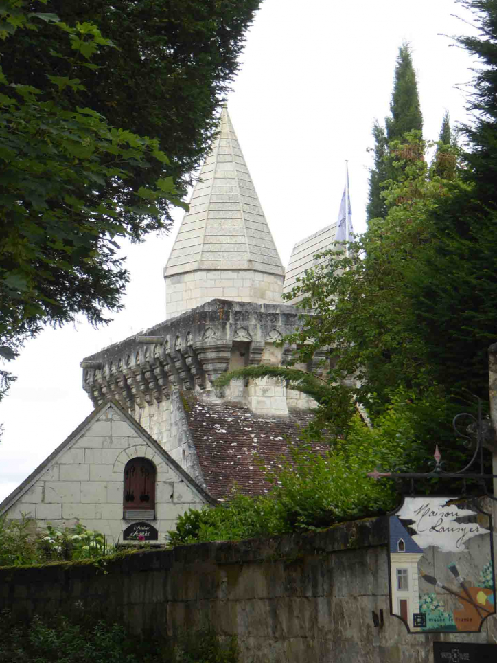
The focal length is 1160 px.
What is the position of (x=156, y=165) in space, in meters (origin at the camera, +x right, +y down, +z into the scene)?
(-1.18, -2.13, 14.94)

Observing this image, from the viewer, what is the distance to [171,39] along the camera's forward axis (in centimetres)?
1486

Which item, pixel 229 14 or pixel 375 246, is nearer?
pixel 229 14

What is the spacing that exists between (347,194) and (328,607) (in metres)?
25.9

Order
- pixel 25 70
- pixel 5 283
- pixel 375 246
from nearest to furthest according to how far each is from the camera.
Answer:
1. pixel 5 283
2. pixel 25 70
3. pixel 375 246

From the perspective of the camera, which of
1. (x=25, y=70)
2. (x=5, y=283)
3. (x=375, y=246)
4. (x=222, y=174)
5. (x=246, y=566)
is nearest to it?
(x=5, y=283)

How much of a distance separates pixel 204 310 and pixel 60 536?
13.5 meters

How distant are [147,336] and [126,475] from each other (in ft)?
37.6

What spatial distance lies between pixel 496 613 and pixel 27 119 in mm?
5189

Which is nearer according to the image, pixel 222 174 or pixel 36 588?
pixel 36 588

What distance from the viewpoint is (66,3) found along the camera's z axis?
1341 cm

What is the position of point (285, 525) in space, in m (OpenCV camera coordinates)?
(0.33, 1.72, 10.26)

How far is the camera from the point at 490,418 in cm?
791

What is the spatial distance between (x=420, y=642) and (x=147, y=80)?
28.0 ft

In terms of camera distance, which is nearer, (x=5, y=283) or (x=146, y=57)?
(x=5, y=283)

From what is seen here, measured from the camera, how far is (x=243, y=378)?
2662 centimetres

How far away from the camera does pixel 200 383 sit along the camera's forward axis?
29906 mm

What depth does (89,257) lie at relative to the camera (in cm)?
1066

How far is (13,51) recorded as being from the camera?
13178mm

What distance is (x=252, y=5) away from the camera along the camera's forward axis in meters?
15.9

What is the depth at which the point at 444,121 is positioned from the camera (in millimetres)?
35847

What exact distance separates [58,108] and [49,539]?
29.2ft

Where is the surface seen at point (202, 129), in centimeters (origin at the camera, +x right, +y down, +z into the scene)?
(-62, -271, 1559)
